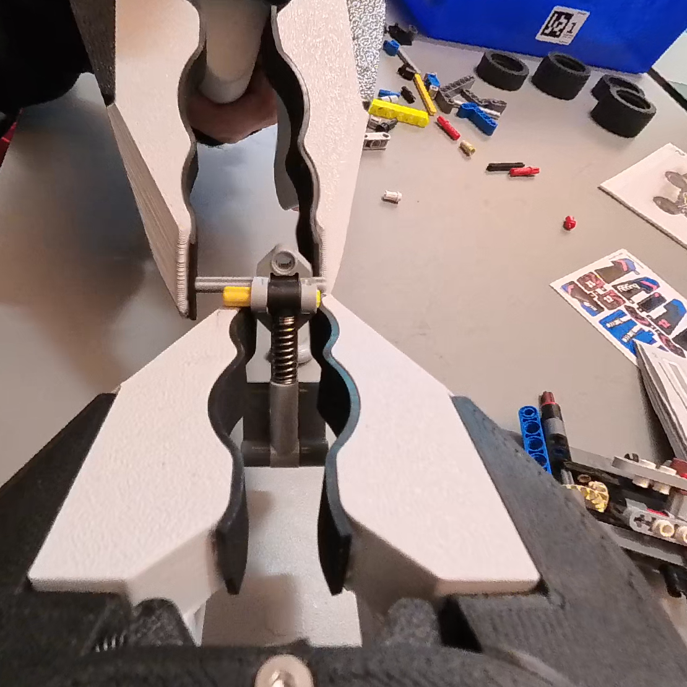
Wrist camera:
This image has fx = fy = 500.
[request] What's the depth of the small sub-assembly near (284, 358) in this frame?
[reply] Close to 12.8 cm.
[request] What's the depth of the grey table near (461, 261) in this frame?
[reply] Close to 28.8 cm.
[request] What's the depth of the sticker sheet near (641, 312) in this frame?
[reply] Close to 31.0 cm.
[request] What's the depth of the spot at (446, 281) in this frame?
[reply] Close to 27.3 cm.
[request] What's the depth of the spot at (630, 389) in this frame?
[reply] Close to 26.7 cm.
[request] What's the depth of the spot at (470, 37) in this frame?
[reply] Close to 48.8 cm.
